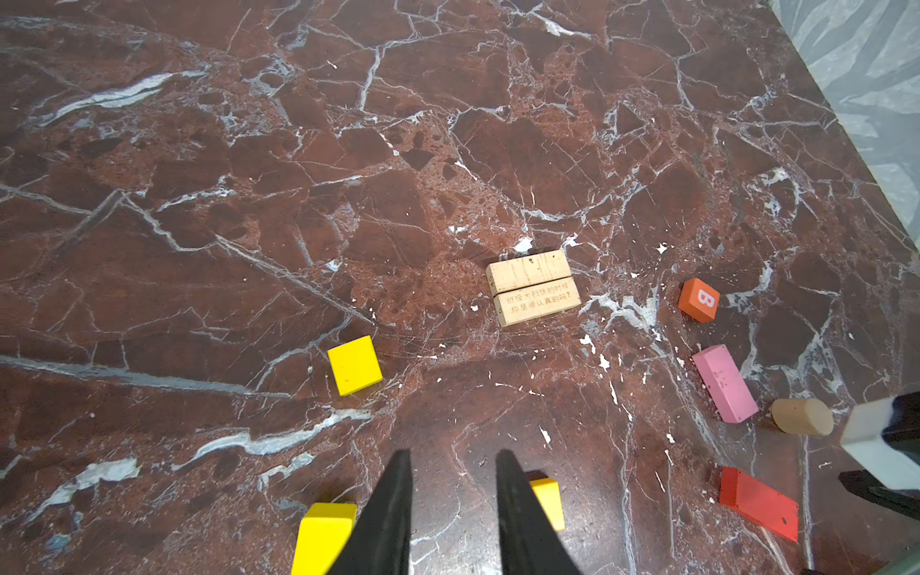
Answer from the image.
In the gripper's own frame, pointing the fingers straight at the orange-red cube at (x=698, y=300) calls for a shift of 24.0 cm right and 6.6 cm down.
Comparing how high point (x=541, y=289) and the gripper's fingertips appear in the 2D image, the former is higher.
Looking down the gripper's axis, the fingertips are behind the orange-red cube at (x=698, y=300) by 21.4 cm.
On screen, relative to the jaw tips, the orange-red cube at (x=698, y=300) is higher.
